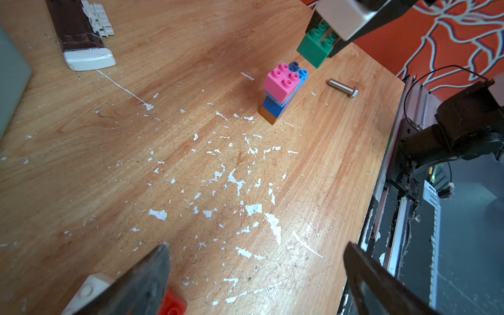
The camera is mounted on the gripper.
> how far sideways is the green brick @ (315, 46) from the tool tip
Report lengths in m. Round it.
Right 0.05 metres.
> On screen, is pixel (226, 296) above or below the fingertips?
Below.
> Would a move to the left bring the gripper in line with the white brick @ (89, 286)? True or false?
True.
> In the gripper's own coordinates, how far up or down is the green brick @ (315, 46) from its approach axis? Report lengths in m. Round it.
Up 0.10 metres.
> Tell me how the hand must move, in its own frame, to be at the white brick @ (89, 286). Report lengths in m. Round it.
Left 0.14 metres; down 0.07 metres; forward 0.02 metres.
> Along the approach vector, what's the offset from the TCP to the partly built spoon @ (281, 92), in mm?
163 millimetres.
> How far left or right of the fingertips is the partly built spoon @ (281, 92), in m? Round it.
Right 0.03 metres.
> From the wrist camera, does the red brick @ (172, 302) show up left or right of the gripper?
Left.
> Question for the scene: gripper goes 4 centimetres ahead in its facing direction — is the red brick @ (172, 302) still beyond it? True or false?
False.
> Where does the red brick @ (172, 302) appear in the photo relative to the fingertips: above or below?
Below.
